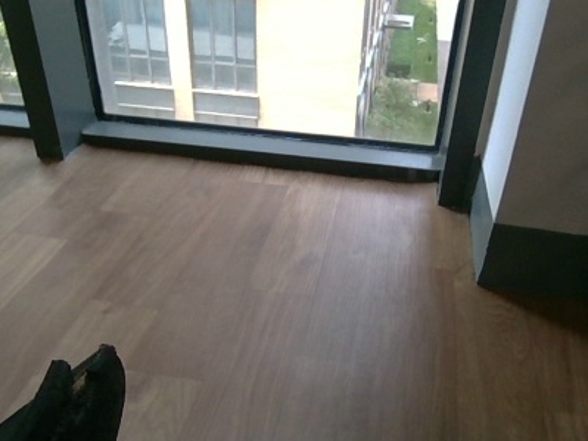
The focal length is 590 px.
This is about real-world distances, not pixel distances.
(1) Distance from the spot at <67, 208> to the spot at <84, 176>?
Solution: Roughly 13.4 centimetres.
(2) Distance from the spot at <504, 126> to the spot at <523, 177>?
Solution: Roughly 9.5 centimetres.
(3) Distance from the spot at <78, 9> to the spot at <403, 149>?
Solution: Roughly 75.1 centimetres.
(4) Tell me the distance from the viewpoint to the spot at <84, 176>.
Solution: Roughly 120.1 centimetres.
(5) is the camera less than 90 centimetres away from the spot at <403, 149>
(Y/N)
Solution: N.
